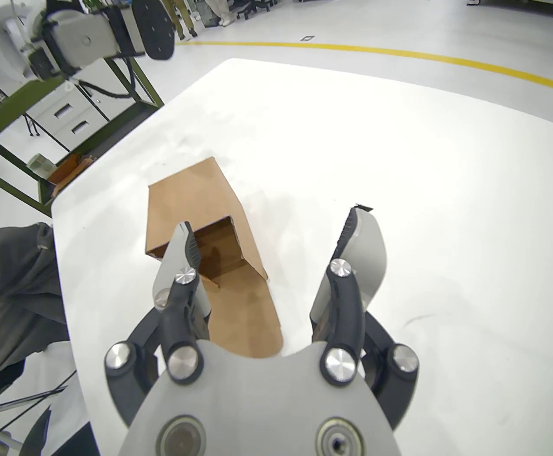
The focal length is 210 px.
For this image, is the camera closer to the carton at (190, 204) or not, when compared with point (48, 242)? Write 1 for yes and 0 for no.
1
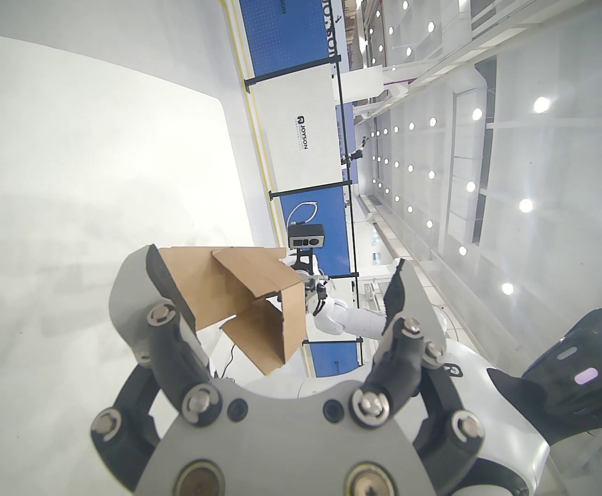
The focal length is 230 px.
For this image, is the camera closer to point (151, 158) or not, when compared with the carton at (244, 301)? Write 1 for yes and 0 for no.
0
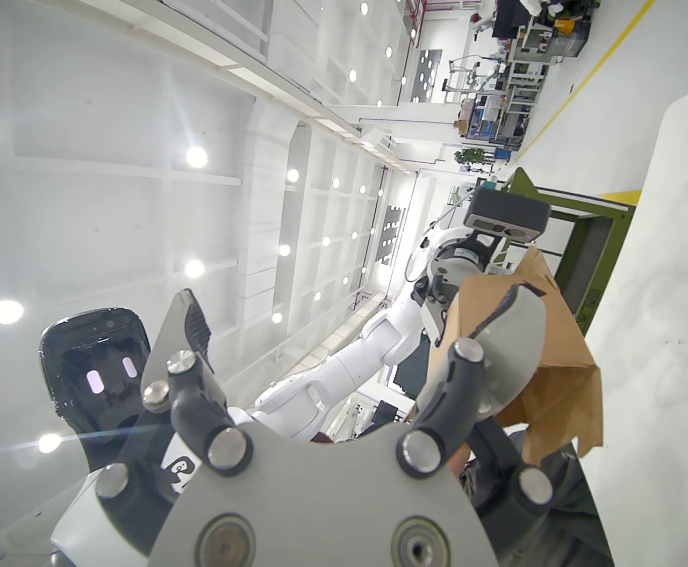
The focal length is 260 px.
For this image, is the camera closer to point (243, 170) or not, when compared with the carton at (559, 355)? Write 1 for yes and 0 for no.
0
